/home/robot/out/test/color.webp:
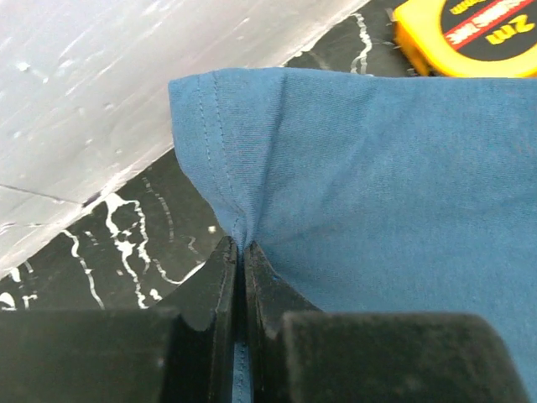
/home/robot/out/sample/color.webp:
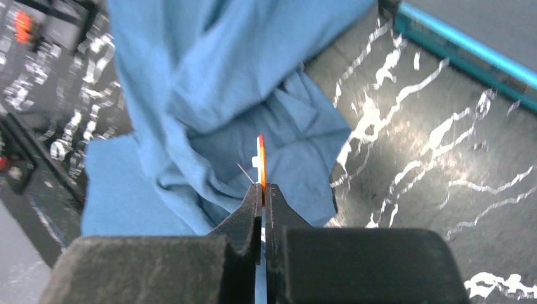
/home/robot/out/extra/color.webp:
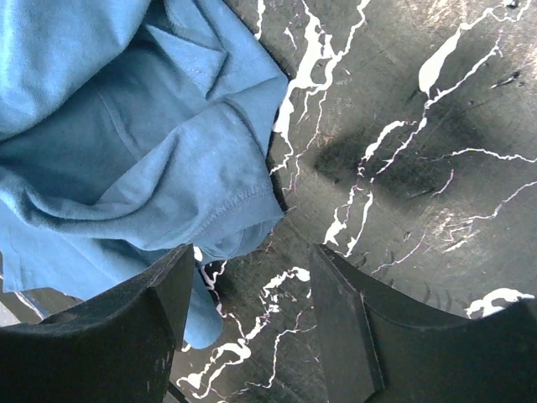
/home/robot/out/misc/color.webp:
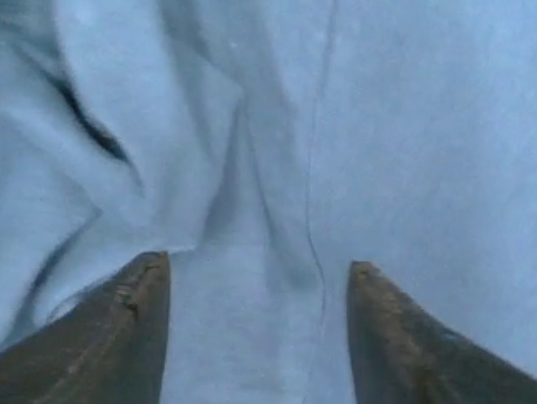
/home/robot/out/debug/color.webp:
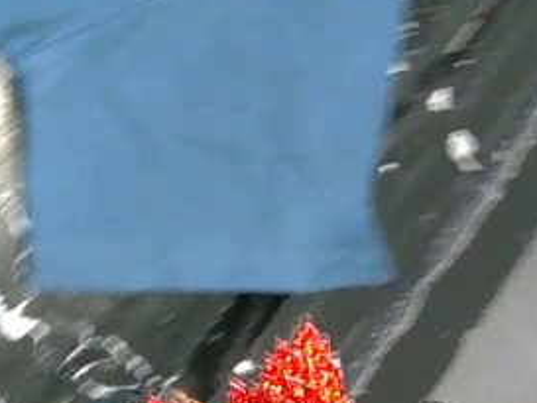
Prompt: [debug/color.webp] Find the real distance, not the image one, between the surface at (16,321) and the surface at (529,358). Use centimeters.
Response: approx 32.4 centimeters

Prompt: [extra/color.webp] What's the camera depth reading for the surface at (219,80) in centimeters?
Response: Its depth is about 19.6 centimeters.

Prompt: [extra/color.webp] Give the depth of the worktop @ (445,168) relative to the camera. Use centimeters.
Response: Roughly 18.0 centimeters from the viewpoint.

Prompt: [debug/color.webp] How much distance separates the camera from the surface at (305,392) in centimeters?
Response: Estimated at 12.9 centimeters.

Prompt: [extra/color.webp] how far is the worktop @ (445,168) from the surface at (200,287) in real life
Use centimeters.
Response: Straight line: 17.2 centimeters.

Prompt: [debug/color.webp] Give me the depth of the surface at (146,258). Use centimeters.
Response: The camera is 35.2 centimeters from the surface at (146,258).

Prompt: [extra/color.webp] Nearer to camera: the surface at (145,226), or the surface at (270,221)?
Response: The surface at (145,226) is the nearer one.

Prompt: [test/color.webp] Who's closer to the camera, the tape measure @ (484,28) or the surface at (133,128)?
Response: Closer: the tape measure @ (484,28)

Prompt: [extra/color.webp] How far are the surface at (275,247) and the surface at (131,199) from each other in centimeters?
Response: It comes to 9.6 centimeters.

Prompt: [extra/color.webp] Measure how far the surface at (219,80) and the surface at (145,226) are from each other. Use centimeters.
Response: Best guess: 8.8 centimeters.

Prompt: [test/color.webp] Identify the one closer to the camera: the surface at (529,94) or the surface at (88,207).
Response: The closer one is the surface at (529,94).

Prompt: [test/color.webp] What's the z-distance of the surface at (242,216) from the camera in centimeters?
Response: 14.5 centimeters.

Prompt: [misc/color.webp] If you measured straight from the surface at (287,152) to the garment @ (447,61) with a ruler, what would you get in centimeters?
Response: Looks like 5.4 centimeters.

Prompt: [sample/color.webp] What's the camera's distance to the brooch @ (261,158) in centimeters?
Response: The depth is 14.2 centimeters.

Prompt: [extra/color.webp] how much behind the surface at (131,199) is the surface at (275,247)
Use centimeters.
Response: Around 4.7 centimeters, I think.

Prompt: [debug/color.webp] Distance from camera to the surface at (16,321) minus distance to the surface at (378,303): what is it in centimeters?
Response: Just about -10.6 centimeters.

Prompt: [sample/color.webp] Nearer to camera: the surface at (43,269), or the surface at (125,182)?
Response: The surface at (125,182) is the nearer one.

